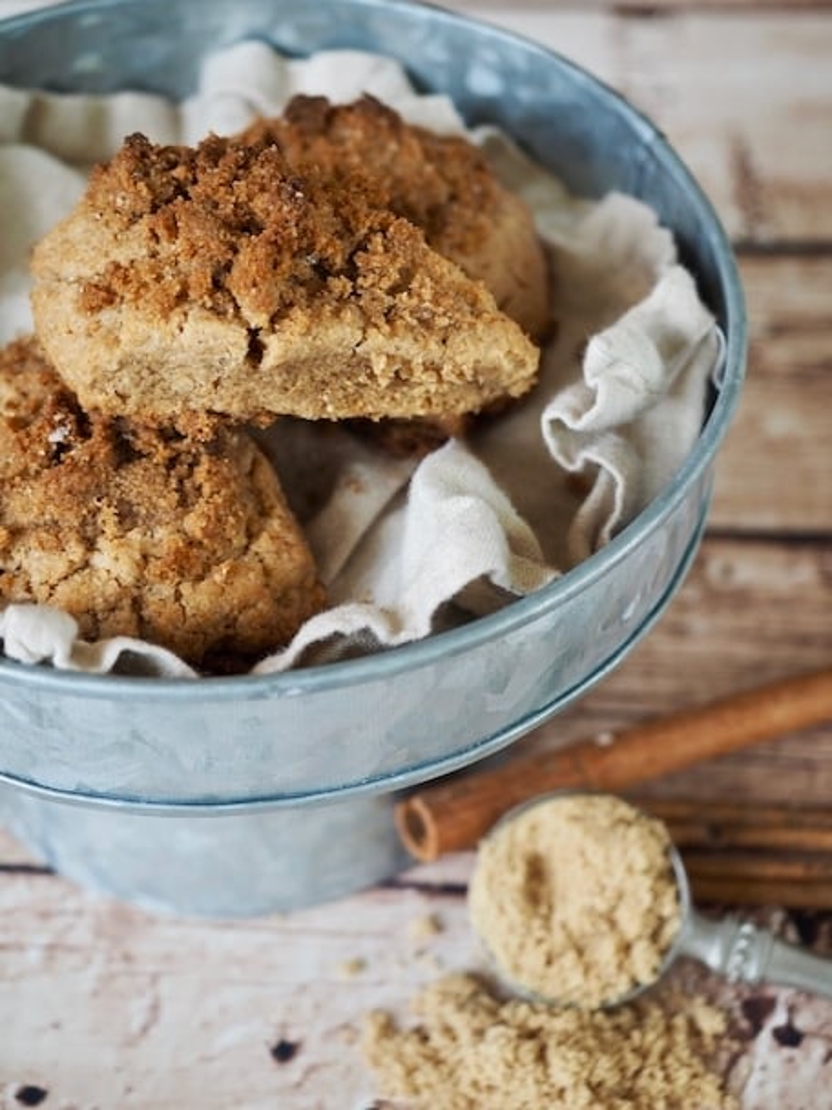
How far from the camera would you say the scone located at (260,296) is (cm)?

About 43.3 centimeters

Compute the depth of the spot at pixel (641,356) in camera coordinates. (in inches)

About 18.7 inches

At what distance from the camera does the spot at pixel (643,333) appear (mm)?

About 482 millimeters

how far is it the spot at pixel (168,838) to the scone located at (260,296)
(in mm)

About 137 millimeters

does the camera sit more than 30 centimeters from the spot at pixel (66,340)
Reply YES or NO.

YES

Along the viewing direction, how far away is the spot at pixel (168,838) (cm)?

About 50.8 centimeters

